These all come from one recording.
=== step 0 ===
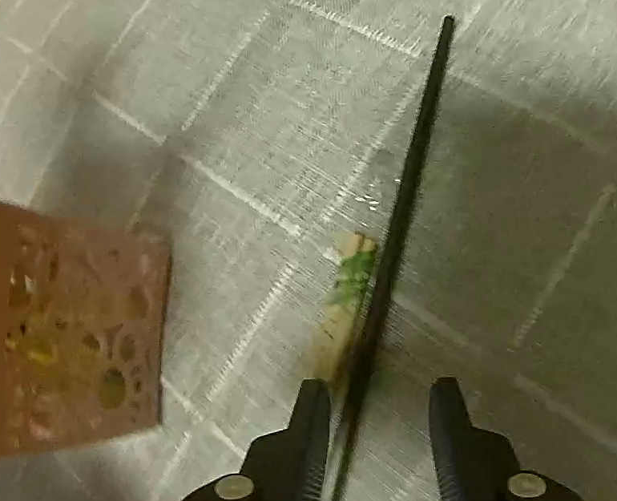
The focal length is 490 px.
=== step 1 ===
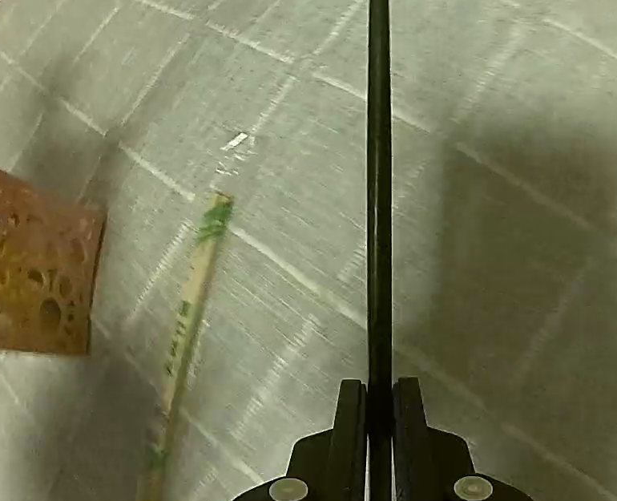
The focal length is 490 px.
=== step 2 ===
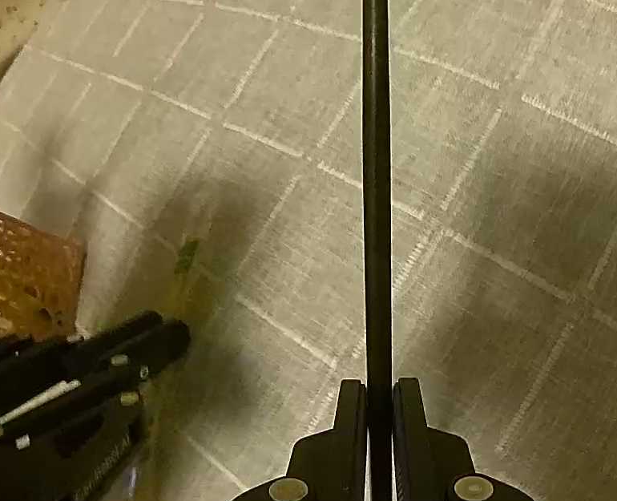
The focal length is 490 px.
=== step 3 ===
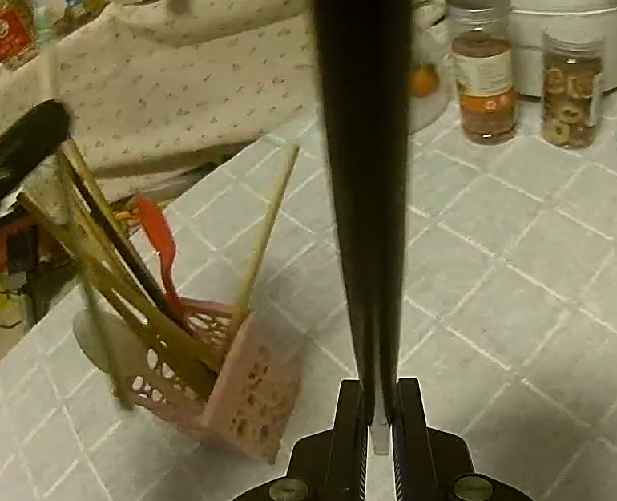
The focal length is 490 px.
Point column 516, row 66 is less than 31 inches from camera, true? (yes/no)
yes
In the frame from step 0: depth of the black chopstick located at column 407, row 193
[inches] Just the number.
5.8
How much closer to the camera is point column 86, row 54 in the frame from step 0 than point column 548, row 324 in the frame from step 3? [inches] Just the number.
4.2
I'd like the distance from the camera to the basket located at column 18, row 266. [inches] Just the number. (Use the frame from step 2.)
9.4
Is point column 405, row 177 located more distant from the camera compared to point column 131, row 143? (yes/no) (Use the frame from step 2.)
no
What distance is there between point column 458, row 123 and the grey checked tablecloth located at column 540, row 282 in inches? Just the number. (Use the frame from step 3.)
8.3
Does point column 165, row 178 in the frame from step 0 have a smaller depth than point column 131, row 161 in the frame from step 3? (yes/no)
yes
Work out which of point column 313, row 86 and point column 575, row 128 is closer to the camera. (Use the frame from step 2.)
point column 575, row 128
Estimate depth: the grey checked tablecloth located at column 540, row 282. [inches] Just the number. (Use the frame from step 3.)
13.5
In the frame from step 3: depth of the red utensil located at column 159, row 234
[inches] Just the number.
11.6
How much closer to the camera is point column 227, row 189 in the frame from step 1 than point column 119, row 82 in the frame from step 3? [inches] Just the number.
19.5
